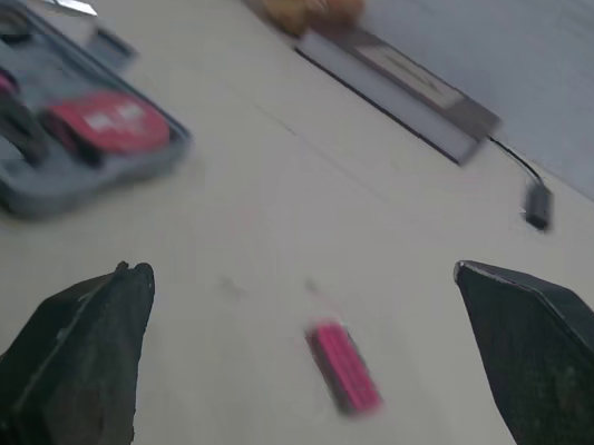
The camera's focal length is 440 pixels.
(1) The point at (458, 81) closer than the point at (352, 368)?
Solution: Nope.
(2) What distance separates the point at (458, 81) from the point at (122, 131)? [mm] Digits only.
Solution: 561
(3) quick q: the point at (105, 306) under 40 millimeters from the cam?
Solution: Nope.
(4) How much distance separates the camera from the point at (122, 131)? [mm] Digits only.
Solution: 246
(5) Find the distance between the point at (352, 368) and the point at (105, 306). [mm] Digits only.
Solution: 158
